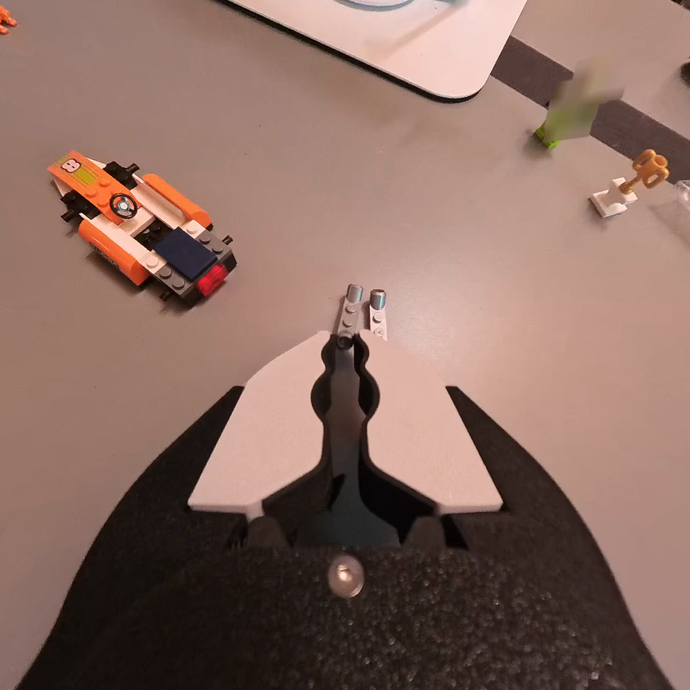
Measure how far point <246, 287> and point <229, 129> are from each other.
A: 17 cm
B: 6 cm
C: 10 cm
C

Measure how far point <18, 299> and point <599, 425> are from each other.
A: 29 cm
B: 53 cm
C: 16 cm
A

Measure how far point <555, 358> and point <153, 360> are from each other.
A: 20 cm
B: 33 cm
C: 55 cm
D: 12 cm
A

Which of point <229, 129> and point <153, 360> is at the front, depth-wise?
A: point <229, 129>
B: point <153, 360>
B

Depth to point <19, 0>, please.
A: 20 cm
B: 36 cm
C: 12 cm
A

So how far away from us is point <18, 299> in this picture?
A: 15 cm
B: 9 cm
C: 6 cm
A

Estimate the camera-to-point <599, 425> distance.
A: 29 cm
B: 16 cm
B

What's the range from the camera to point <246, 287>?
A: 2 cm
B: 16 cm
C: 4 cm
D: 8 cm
B

